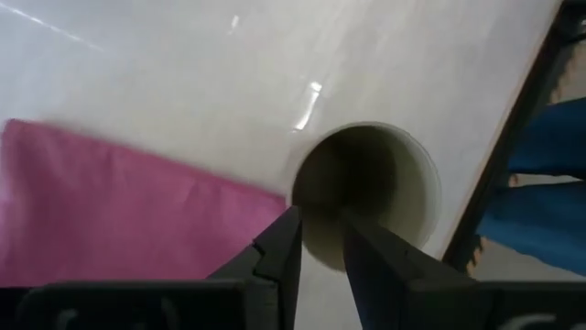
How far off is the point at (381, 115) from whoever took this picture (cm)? 25.9 cm
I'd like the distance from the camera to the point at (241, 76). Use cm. 25.3 cm
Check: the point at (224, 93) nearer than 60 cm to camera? yep
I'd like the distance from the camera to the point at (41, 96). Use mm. 257 mm
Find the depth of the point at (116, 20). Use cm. 24.5 cm
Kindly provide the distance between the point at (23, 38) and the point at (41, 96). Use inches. 1.9 in
